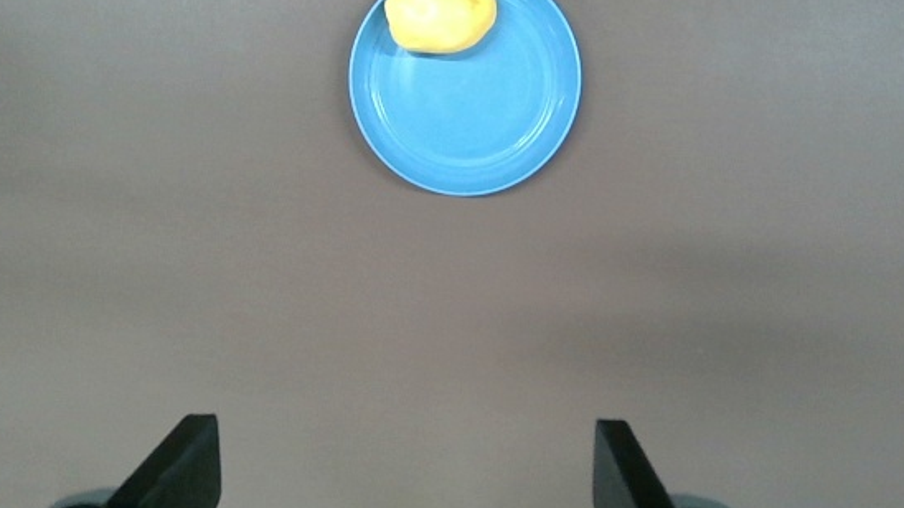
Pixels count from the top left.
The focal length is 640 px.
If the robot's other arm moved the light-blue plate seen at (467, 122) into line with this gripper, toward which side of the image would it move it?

Left.

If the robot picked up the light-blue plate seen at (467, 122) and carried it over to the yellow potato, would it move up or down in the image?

Up.

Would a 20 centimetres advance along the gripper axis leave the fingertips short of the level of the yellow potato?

Yep.

